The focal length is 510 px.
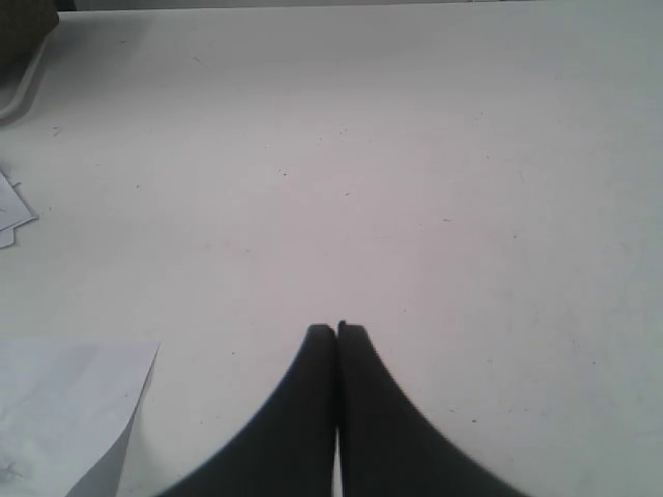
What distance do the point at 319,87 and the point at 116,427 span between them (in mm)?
358

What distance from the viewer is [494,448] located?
23.8cm

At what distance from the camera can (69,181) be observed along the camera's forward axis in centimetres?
40.1

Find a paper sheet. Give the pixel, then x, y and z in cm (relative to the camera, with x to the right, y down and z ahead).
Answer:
[62,415], at (-13.3, 9.5, 25.7)

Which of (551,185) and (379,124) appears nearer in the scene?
(551,185)

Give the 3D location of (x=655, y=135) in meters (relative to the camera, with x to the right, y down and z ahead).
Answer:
(0.272, -0.076, 0.430)

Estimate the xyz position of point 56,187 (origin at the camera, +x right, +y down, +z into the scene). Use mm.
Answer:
(-209, -29, 395)

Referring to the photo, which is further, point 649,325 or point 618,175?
point 618,175

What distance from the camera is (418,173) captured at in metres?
0.40

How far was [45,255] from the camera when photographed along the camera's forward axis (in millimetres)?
341

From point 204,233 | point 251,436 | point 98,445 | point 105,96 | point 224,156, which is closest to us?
point 251,436

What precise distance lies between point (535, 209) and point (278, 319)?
0.20 meters

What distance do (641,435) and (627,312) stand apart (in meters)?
0.08

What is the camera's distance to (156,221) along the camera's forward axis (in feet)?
1.19

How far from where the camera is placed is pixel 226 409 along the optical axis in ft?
0.84

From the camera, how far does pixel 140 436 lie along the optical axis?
248 mm

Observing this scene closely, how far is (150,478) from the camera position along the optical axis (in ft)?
0.77

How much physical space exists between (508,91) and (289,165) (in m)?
0.23
